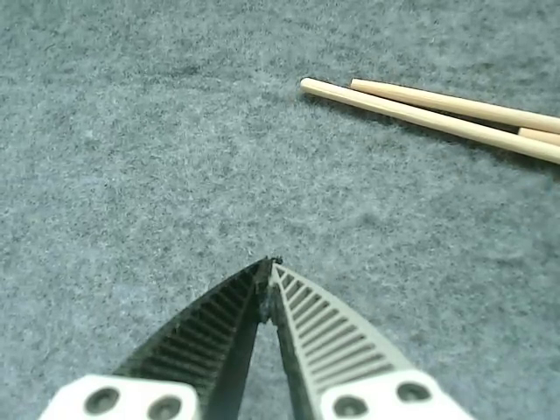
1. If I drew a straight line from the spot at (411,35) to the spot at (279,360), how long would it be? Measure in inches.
Around 5.5 in, point to point.
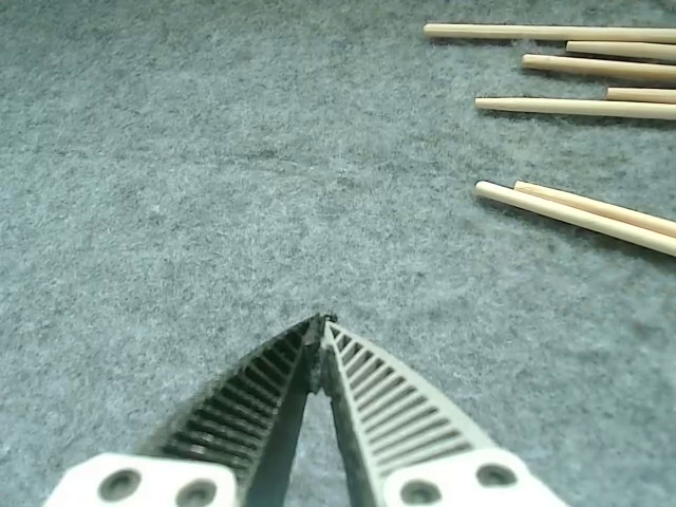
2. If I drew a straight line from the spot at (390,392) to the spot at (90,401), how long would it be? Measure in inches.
Around 5.6 in, point to point.
